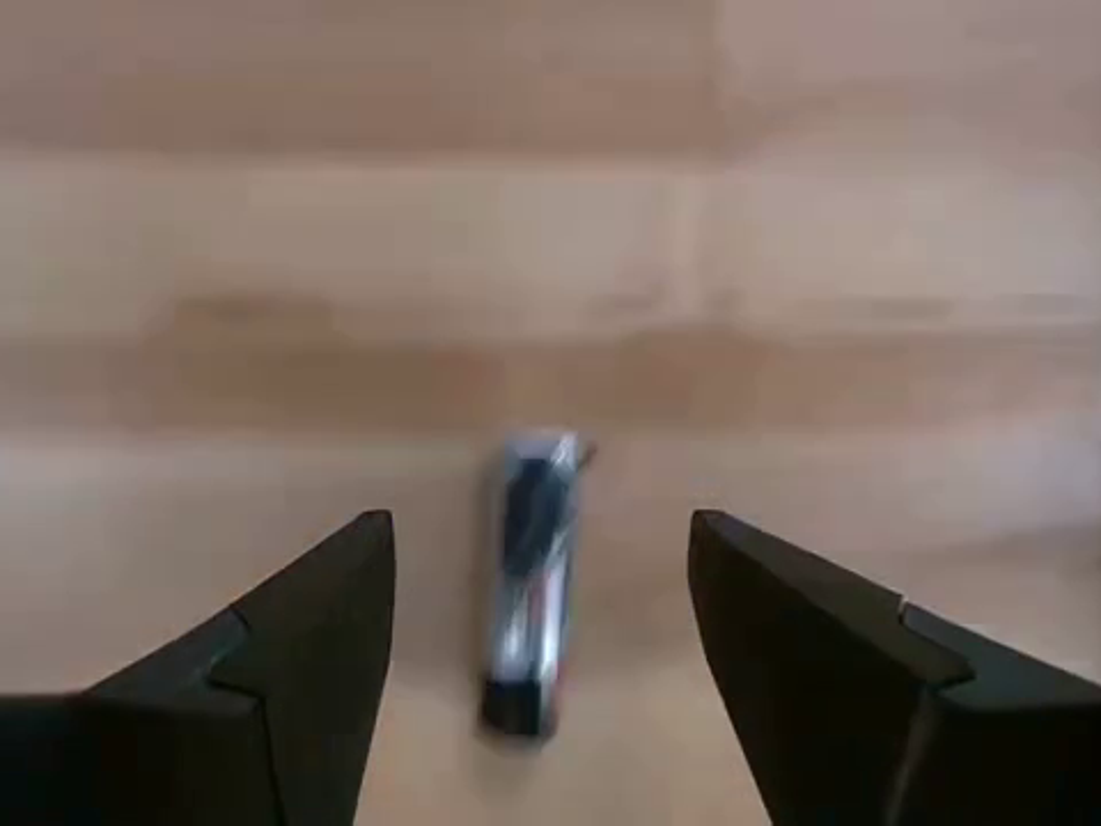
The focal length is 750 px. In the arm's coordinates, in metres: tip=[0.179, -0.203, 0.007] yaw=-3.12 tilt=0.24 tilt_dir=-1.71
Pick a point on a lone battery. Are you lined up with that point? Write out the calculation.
Lone battery: at (531, 583)
Going straight down, the gripper lands at: (545, 516)
Error right in the image ≈ -0.002 m
Error up in the image ≈ -0.012 m
Image right, in the arm's axes = (cos(yaw), sin(yaw)) = (cos(-3.12), sin(-3.12)) = (-1.000, -0.022)
Image up, in the arm's axes = (-sin(yaw), cos(yaw)) = (0.022, -1.000)
Move = error right * image right + error up * image up = -0.002 * (-1.000, -0.022) + (-0.012) * (0.022, -1.000) = (0.002, 0.012) m
Target = tip + move = (0.179, -0.203) + (0.002, 0.012) = (0.181, -0.191) m
Distance to move = sqrt(0.002^2 + 0.012^2) = 0.012 m
Lined up (within 0.02 m)? 0.012 < 0.02, so yes
